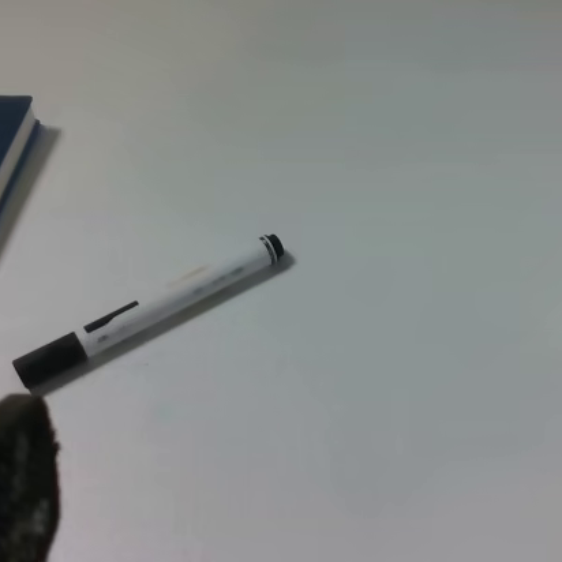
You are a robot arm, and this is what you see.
Operator: Does the white pen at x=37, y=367 sit on the left-hand side of the gripper in this picture?
Robot: Yes.
